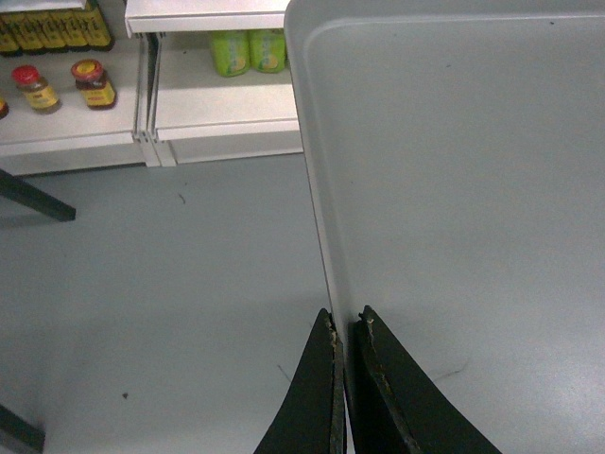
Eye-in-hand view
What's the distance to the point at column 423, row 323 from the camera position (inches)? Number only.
4.1
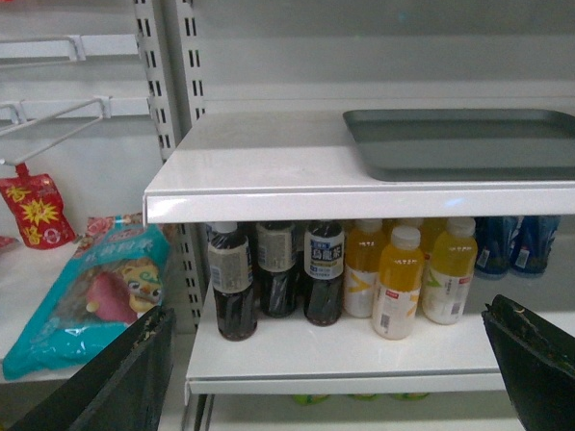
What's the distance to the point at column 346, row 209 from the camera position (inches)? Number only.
16.3
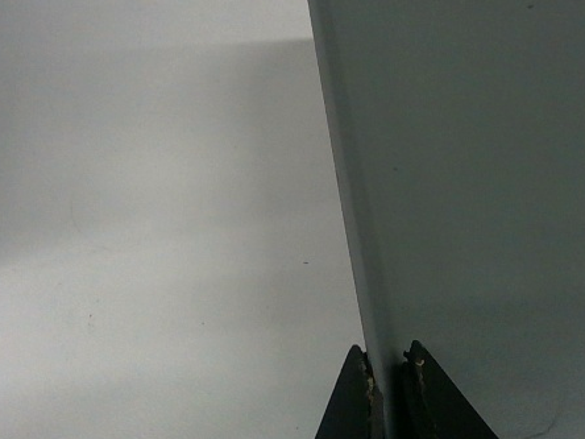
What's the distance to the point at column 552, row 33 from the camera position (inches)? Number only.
6.1
